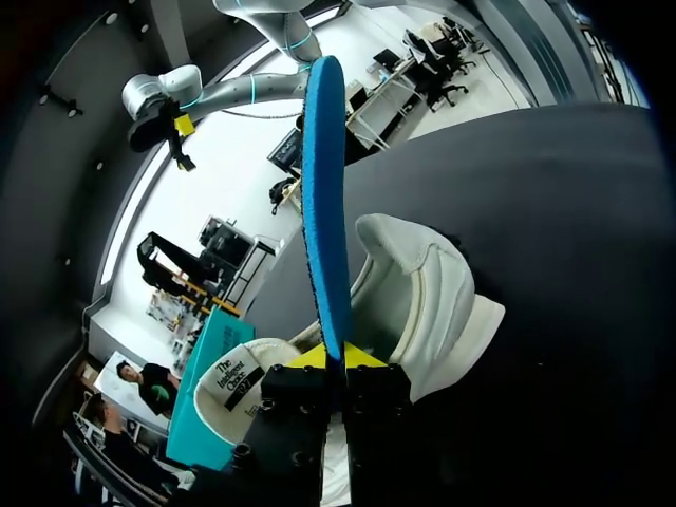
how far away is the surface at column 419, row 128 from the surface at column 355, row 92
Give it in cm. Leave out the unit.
102.7
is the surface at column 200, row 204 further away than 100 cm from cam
Yes.
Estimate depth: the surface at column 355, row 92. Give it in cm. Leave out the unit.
247.7
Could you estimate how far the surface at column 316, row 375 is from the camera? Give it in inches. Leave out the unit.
3.2
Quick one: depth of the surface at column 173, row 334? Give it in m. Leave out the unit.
2.601
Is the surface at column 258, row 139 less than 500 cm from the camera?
Yes.
